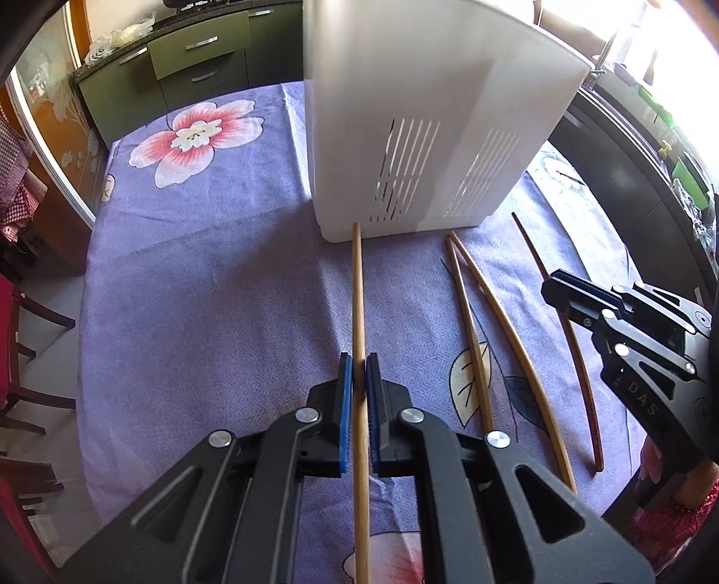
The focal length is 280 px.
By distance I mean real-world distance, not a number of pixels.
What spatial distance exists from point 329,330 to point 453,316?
7.9 cm

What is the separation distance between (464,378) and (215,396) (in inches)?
5.78

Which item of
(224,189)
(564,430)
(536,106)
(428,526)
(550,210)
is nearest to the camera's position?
(428,526)

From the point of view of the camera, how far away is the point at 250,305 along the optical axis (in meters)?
0.159

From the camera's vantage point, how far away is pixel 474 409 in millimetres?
146

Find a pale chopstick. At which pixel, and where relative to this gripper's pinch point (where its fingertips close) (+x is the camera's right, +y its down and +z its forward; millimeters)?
[358, 288], offset (1, -38, 9)

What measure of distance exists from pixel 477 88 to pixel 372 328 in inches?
5.44

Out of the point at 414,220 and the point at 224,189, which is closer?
the point at 414,220

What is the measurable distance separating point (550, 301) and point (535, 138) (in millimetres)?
98

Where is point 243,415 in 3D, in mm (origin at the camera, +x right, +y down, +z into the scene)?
(-62, 66, 132)

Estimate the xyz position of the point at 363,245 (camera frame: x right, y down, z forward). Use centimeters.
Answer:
(0.4, -3.3, 18.4)

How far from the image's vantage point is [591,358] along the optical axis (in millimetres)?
166

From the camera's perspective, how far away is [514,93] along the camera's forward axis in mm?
86

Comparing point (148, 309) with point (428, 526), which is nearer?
point (428, 526)

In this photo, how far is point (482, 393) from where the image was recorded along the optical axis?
14.6cm

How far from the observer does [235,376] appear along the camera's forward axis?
14.1 cm

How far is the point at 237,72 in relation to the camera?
1000mm

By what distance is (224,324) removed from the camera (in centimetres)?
15.2
